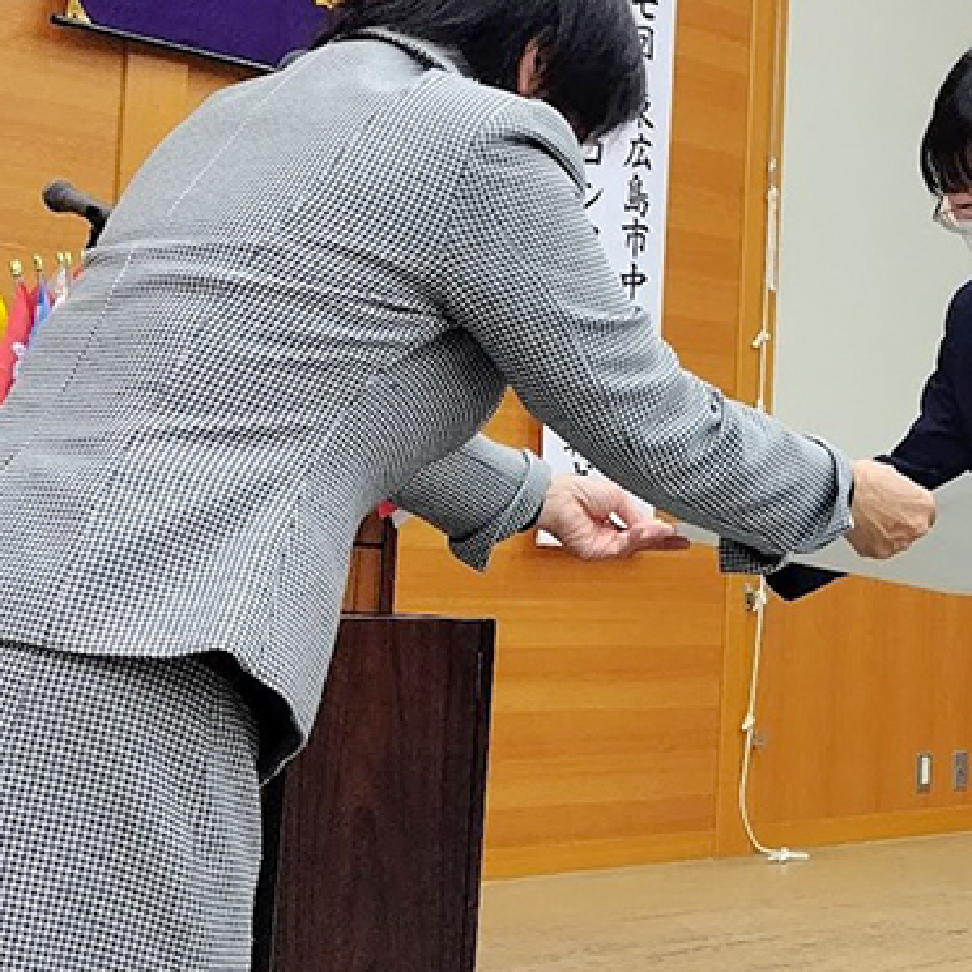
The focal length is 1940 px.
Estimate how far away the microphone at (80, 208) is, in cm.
229.3
